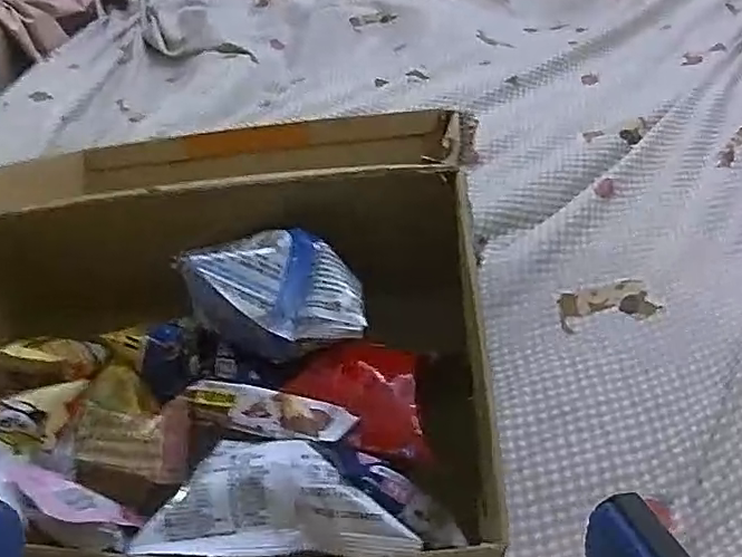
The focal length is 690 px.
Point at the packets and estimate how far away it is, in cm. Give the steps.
Pixel: (243, 413)
Edge pixels: (180, 398), (358, 431)
Size in pixels = sqrt((358 - 180)**2 + (431 - 398)**2) = 181 px
Real size ~ 8.1 cm
Depth = focal length * real size / size in pixels = 690 * 8.1 / 181 = 30.9 cm
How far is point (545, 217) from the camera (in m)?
0.53
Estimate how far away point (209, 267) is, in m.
0.30
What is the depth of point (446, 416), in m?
0.35
